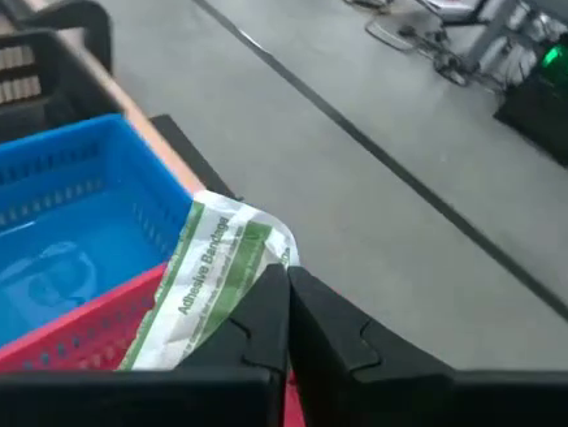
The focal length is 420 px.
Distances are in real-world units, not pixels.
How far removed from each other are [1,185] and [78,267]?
6.3 cm

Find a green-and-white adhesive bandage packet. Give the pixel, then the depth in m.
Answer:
(207, 280), 0.133 m

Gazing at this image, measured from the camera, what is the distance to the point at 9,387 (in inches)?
1.31

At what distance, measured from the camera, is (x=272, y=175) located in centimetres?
158.7

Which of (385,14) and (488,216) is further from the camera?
(385,14)

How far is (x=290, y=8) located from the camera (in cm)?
254.0

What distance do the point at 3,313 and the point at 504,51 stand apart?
10.388 feet

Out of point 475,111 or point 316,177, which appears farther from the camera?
point 475,111

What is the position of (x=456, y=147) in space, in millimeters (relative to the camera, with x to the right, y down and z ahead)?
(806, -310, 2061)

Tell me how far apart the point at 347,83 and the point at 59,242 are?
6.834ft

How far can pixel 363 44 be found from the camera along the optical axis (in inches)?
98.17

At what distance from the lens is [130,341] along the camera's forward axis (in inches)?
8.35

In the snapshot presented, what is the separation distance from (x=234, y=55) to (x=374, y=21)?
3.884 feet

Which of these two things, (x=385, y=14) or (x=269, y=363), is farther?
(x=385, y=14)

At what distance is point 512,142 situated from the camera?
7.361 ft

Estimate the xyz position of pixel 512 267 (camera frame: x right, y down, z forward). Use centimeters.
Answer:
(84.4, 20.0, 164.6)

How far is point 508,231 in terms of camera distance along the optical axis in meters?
1.776

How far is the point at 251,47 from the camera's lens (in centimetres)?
213.3
